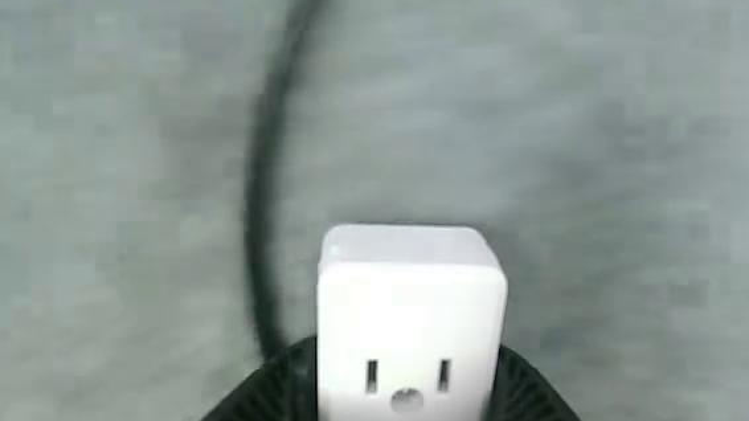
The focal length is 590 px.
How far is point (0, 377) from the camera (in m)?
0.105
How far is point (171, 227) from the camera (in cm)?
10.5
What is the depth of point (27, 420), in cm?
10.9
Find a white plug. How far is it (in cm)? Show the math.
Pixel: (410, 295)
Edges: (318, 372), (494, 372)
Size in the image = 494 − 318 = 176 px
Physical size ≈ 3.2 cm
Distance = focal length × physical size / size in the image = 590 × 3.2 / 176 = 10.7 cm
